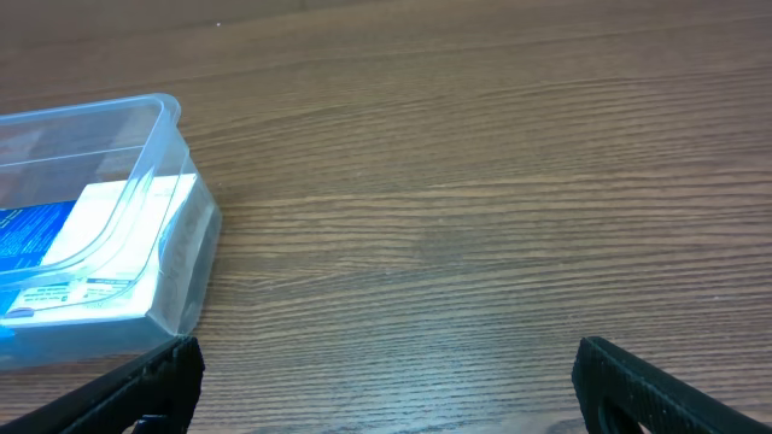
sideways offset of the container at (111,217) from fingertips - 15.9 cm left
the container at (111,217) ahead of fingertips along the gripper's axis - 13.2 cm
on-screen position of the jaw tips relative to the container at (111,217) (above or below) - below
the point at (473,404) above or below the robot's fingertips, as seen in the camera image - below
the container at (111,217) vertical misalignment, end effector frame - 2.4 cm down
